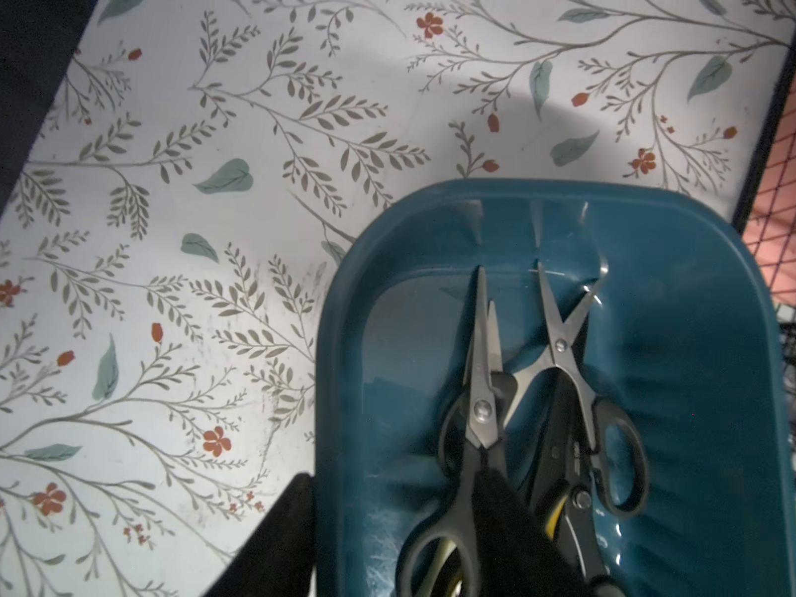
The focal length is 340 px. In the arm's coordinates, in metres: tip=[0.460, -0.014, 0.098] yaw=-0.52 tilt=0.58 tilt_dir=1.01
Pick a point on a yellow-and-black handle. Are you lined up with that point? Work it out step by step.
Yellow-and-black handle: pixel (554, 511)
Going straight down, the gripper lands at: (389, 418)
Gap right in the image ~ 0.068 m
Gap up in the image ~ -0.029 m
Image right, in the arm's axes = (cos(yaw), sin(yaw)) = (cos(-0.52), sin(-0.52)) = (0.868, -0.497)
Image up, in the arm's axes = (-sin(yaw), cos(yaw)) = (0.497, 0.868)
Move = gap right * image right + gap up * image up = 0.068 * (0.868, -0.497) + (-0.029) * (0.497, 0.868) = (0.045, -0.059) m
Target = tip + move = (0.460, -0.014) + (0.045, -0.059) = (0.505, -0.073) m
Distance to move = sqrt(0.045**2 + (-0.059)**2) = 0.074 m
Lined up (within 0.02 m)? 0.074 >= 0.02, so no
